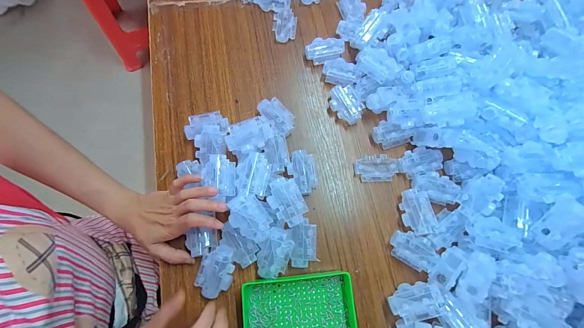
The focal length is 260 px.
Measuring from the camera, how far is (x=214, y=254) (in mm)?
352

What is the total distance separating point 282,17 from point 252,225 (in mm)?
395

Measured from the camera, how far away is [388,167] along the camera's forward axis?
0.43 metres

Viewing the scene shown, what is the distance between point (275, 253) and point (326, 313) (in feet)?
0.37

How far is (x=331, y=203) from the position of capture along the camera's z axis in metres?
0.42

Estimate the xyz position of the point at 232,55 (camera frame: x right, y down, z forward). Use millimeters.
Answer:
(-110, -200, 481)

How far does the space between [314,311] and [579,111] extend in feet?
1.54

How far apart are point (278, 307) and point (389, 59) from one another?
424 mm

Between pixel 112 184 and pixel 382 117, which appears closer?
pixel 112 184

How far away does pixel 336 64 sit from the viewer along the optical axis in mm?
468

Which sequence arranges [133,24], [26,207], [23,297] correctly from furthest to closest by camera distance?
[133,24] > [26,207] > [23,297]

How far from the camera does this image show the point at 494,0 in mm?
513

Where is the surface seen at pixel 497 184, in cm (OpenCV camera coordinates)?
(29.2, 2.9, 36.9)

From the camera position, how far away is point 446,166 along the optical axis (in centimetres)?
43.1

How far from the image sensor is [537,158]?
365mm

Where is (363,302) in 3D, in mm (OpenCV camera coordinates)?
(105, 204, 383)

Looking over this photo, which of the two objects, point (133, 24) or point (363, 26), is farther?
point (133, 24)

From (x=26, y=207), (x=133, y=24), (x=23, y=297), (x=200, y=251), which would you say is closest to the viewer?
(x=23, y=297)

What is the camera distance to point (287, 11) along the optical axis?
1.654ft

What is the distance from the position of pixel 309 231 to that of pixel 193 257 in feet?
0.56

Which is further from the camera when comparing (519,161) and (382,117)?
(382,117)

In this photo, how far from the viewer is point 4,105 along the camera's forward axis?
299 millimetres

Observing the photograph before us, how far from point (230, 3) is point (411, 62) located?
14.21 inches
